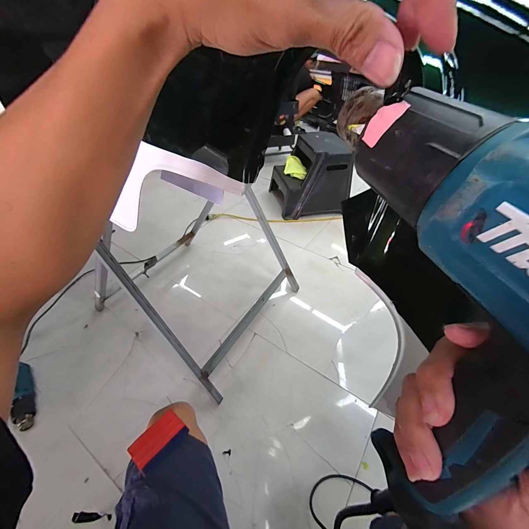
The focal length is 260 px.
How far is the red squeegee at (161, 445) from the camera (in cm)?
51.8
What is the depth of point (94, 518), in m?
0.642
